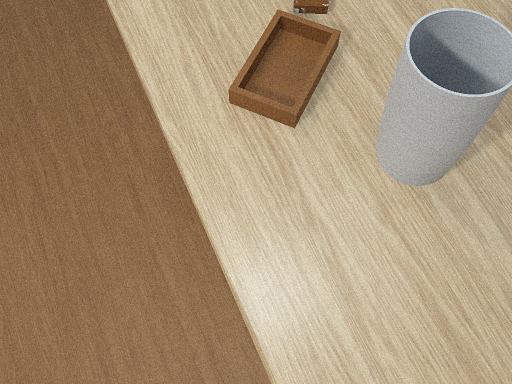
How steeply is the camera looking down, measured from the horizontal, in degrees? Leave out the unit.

63

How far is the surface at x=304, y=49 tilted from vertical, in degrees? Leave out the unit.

90

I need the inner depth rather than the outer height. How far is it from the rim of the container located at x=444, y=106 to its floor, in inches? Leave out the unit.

6

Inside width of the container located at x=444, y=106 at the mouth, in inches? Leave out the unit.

3

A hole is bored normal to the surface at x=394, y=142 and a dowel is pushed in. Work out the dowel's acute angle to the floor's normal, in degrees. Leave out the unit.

87

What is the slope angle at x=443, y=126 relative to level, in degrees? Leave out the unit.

89

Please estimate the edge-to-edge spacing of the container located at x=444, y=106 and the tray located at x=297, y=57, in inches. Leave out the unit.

3

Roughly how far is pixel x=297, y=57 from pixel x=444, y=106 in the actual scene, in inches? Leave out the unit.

9

